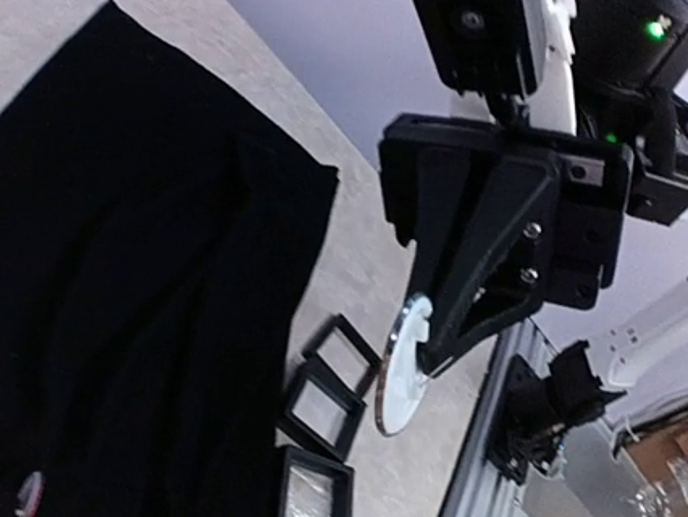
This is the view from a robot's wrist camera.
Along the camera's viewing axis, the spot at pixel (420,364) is 16cm out.
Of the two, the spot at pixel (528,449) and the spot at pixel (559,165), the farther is the spot at pixel (528,449).
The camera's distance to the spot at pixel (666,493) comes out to 86cm.
